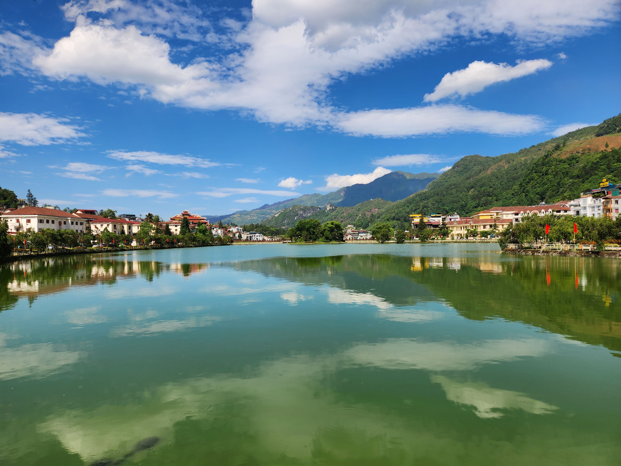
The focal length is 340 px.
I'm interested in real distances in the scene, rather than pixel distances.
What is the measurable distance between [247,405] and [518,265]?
3565 centimetres

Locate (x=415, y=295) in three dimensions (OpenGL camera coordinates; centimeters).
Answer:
(597, -354, -1912)

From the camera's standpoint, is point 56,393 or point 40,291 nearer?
point 56,393

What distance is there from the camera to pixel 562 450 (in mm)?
5621

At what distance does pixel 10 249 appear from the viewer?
45.3 meters

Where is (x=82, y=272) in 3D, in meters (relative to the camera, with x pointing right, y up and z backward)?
(-23.14, -4.04, -34.28)

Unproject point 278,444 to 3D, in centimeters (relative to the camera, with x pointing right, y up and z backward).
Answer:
(-55, -370, -591)

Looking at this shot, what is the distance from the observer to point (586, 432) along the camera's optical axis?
6.11 m

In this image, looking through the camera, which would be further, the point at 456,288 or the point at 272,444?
the point at 456,288

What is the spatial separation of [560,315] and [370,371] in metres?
10.4

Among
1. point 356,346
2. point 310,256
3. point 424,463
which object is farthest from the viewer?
point 310,256

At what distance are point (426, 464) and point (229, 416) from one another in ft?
12.3

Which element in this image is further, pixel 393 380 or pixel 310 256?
pixel 310 256

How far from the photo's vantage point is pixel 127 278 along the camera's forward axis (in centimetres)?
2914

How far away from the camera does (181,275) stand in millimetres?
31031

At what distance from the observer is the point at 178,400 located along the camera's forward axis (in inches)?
295

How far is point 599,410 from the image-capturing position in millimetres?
6836

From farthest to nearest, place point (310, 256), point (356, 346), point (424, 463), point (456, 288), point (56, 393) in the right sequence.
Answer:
point (310, 256) → point (456, 288) → point (356, 346) → point (56, 393) → point (424, 463)

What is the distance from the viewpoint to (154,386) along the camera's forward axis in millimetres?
8219

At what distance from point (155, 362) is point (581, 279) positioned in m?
27.4

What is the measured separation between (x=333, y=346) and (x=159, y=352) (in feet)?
17.9

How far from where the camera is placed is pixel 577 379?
8156 mm

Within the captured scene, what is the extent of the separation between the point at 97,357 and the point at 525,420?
1129 centimetres
